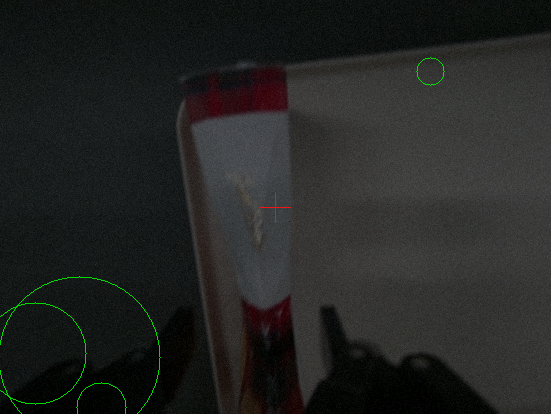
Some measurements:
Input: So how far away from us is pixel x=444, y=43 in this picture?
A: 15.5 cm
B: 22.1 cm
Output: B
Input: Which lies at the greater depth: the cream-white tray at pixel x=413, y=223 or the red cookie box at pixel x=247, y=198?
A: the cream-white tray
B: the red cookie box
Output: A
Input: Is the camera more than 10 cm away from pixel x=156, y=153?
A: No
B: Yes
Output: B
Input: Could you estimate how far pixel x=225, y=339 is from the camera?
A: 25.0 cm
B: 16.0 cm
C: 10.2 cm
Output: A
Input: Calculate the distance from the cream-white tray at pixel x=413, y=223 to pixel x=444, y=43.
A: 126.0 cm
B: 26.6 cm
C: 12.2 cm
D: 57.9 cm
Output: C
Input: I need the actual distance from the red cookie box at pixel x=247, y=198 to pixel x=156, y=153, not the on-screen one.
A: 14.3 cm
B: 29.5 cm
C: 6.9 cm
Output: A
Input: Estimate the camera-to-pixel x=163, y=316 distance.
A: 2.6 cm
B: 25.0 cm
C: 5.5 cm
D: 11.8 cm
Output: B
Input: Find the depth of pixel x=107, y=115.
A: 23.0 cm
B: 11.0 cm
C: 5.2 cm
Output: A
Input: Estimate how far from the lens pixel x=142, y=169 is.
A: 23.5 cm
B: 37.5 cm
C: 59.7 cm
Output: A
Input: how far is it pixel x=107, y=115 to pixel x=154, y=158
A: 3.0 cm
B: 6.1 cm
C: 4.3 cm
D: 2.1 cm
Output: C
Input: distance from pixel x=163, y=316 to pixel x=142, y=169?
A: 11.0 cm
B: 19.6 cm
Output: A
